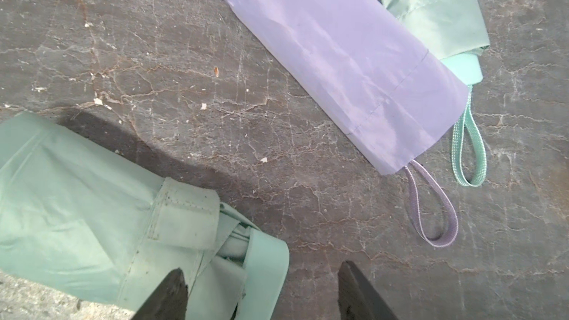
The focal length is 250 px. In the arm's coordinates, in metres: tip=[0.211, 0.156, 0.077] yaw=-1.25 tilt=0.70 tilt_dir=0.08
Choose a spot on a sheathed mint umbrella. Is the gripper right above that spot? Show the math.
Sheathed mint umbrella: pixel (36, 201)
Going straight down, the gripper lands at: (247, 268)
Error right in the picture ~ -0.090 m
Error up in the picture ~ 0.029 m
Picture right, in the arm's axes = (cos(yaw), sin(yaw)) = (cos(-1.25), sin(-1.25)) = (0.315, -0.949)
Picture up, in the arm's axes = (-sin(yaw), cos(yaw)) = (0.949, 0.315)
Move = error right * picture right + error up * picture up = -0.090 * (0.315, -0.949) + 0.029 * (0.949, 0.315) = (-0.001, 0.095) m
New position = tip + move = (0.211, 0.156) + (-0.001, 0.095) = (0.210, 0.251) m
Distance to move = sqrt((-0.001)**2 + 0.095**2) = 0.095 m
Lined up (within 0.02 m)? 0.095 >= 0.02, so no
